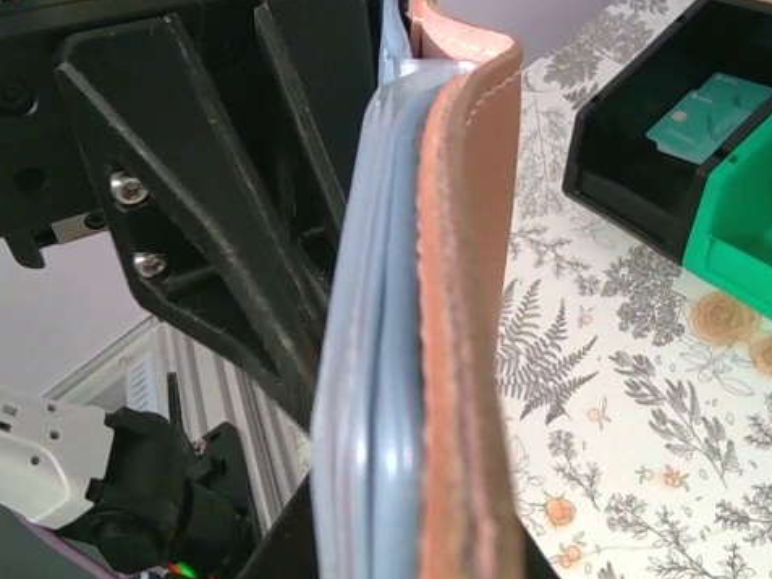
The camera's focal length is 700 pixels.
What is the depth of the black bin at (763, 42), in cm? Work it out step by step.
True size ≈ 18.4 cm
Opposite edges: (605, 218), (769, 3)
Size in the image = √((769 − 605)² + (218 − 3)²) = 270 px
Distance = focal length × true size ÷ size in the image = 700 × 18.4 ÷ 270 = 47.7 cm
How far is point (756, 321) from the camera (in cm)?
43.4
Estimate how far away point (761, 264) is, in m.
0.405
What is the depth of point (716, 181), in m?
0.417
